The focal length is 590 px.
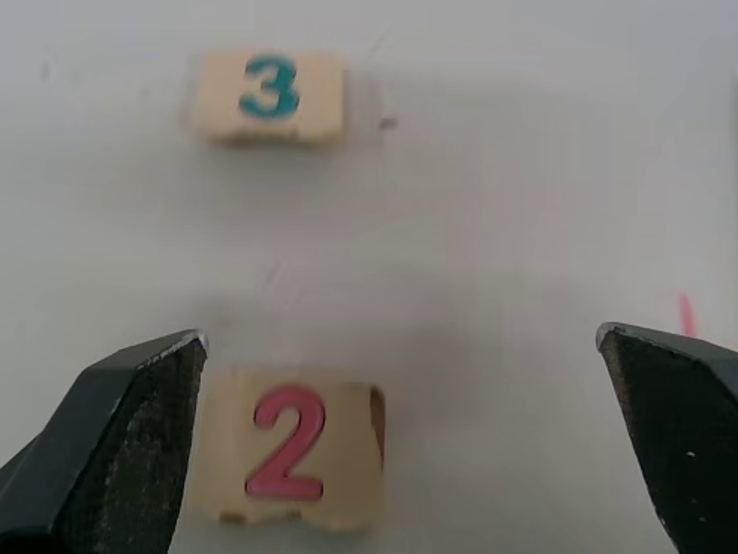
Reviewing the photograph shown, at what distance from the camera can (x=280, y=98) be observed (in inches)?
5.64

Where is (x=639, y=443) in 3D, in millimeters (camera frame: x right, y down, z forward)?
(41, 25, 90)

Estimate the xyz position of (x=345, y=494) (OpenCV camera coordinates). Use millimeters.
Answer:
(-4, 39, 106)

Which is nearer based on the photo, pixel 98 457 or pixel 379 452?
pixel 98 457

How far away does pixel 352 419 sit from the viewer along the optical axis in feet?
0.366

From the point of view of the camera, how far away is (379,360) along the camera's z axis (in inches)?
4.85

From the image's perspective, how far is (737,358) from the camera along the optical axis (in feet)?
0.247

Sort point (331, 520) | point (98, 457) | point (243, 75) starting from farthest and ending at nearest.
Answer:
point (243, 75)
point (331, 520)
point (98, 457)

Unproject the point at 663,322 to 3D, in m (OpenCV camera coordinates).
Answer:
(0.068, 0.011, 0.137)

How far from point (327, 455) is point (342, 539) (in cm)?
1.5

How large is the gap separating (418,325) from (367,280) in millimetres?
15

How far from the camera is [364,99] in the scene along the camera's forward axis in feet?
0.506

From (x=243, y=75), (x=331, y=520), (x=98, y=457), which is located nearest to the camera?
(x=98, y=457)

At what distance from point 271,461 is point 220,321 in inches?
1.25

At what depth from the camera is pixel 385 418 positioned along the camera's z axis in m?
0.116

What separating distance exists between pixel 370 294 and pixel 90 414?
73 mm

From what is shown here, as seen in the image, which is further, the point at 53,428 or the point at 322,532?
the point at 322,532

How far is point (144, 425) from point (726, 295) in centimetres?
13.5

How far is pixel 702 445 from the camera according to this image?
0.074 metres

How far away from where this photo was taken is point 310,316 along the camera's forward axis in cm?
12.6

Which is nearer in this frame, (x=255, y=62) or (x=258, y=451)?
(x=258, y=451)

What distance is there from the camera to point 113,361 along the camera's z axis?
0.254 feet

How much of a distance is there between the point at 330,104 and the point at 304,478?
8.9 centimetres
